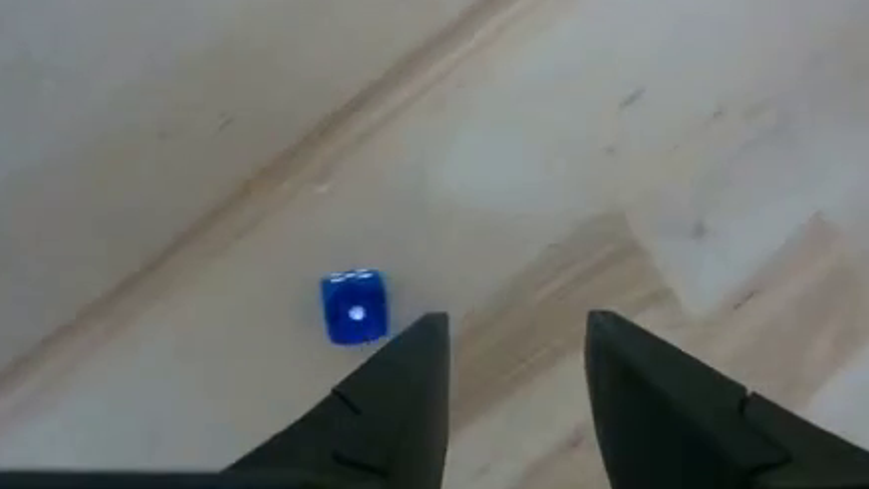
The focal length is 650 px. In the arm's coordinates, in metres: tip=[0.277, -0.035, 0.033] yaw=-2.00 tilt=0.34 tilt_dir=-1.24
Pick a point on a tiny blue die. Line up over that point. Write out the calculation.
Tiny blue die: at (353, 310)
Where the gripper would land: (455, 277)
Offset right in the picture ≈ -0.025 m
Offset up in the picture ≈ -0.004 m
Picture right, in the arm's axes = (cos(yaw), sin(yaw)) = (cos(-2.00), sin(-2.00)) = (-0.416, -0.909)
Picture up, in the arm's axes = (-sin(yaw), cos(yaw)) = (0.909, -0.416)
Move = offset right * picture right + offset up * picture up = -0.025 * (-0.416, -0.909) + (-0.004) * (0.909, -0.416) = (0.007, 0.024) m
Goal = tip + move = (0.277, -0.035) + (0.007, 0.024) = (0.284, -0.011) m
Distance to move = sqrt(0.007^2 + 0.024^2) = 0.025 m
Lined up already (within 0.02 m)? 0.025 >= 0.02, so no
